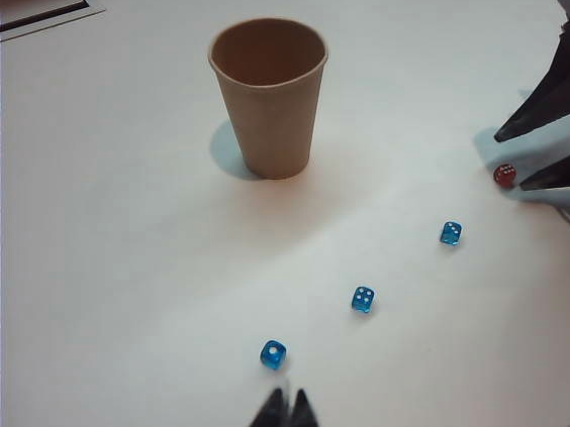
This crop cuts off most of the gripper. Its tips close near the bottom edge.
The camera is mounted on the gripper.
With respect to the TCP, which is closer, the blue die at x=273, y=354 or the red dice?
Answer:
blue die
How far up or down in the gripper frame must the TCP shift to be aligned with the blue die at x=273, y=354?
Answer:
down 10.8 cm
